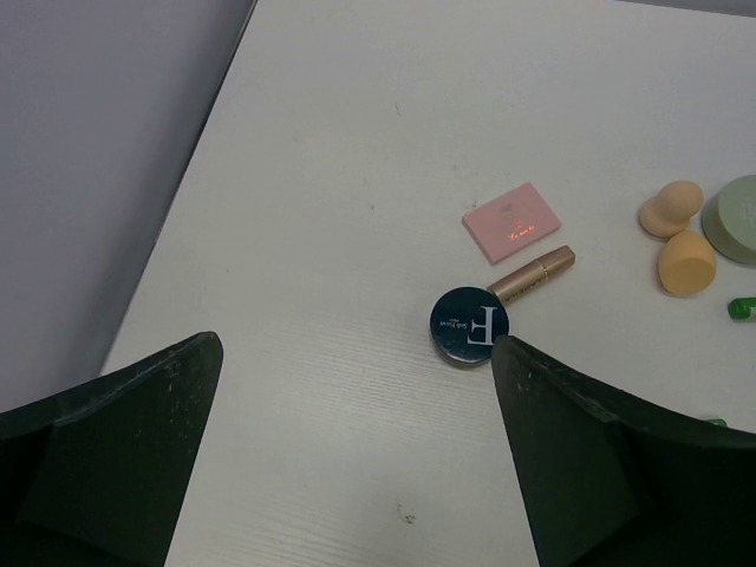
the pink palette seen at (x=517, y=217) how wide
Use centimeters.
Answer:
That'd be about 5.1 cm.
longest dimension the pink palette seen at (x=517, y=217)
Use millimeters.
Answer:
It's 73 mm long.
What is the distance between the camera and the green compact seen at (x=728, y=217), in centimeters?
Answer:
It's about 38.3 cm away.
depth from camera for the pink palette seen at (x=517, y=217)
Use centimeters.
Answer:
Approximately 41.6 cm.
